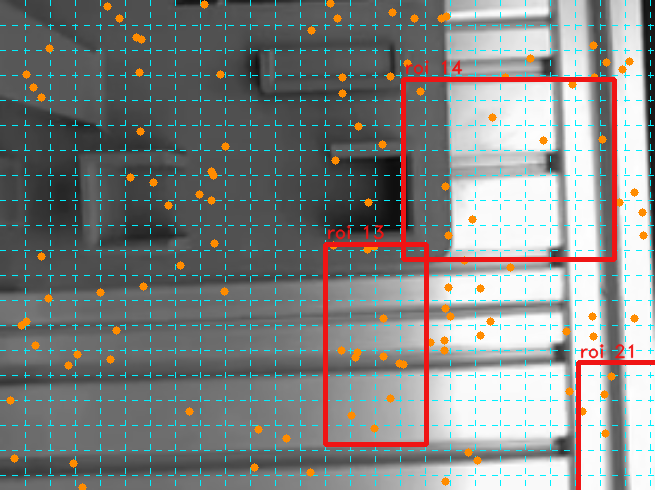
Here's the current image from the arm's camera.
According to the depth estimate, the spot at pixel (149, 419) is 0.380 m from the camera.
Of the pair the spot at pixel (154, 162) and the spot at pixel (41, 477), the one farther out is the spot at pixel (41, 477).
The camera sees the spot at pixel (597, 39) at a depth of 0.371 m.
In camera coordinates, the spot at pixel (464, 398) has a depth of 0.375 m.
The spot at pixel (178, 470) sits 0.381 m from the camera.
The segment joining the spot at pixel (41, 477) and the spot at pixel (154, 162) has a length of 0.150 m.
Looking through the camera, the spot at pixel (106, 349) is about 0.381 m away.
